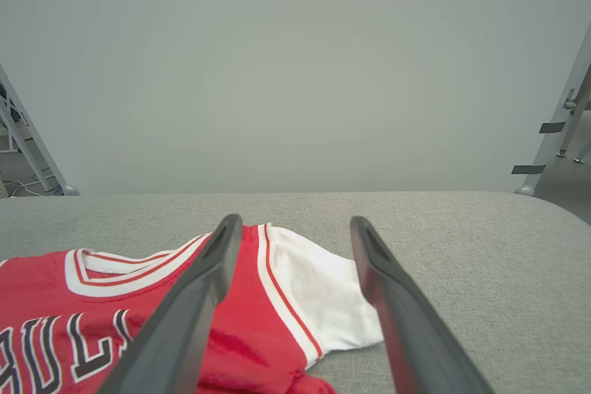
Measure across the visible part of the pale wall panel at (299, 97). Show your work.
Real size: about 116.0 cm
Edge pixels: (20, 97), (558, 97)
Apparent size = 558 - 20 = 538 px
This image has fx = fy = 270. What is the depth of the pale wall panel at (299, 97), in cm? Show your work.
Distance = focal length * real size / apparent size = 270 * 116.0 / 538 = 58.2 cm
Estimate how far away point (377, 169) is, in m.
0.607
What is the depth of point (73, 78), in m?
0.579
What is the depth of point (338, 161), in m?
0.610
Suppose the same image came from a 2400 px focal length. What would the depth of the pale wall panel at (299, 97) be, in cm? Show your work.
Distance = focal length * real size / apparent size = 2400 * 116.0 / 538 = 517.5 cm
